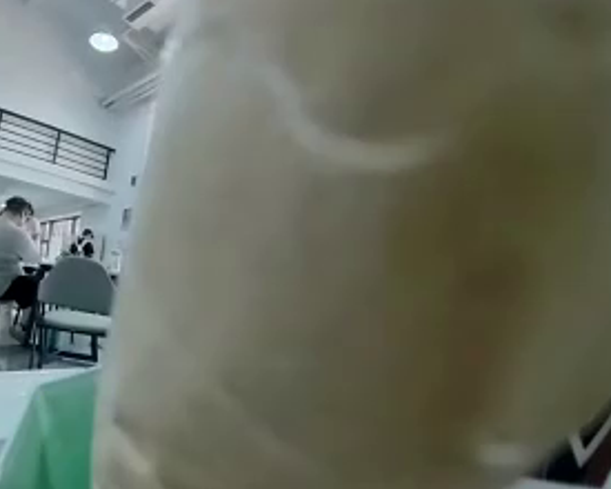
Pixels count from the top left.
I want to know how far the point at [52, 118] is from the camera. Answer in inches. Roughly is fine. 178 inches.
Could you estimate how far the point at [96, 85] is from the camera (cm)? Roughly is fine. 514 centimetres.
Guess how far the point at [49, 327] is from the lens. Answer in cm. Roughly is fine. 135 centimetres.
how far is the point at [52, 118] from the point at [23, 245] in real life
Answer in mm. 4132 millimetres.
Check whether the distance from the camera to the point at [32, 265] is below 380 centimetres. Yes.
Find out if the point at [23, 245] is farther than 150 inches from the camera No.
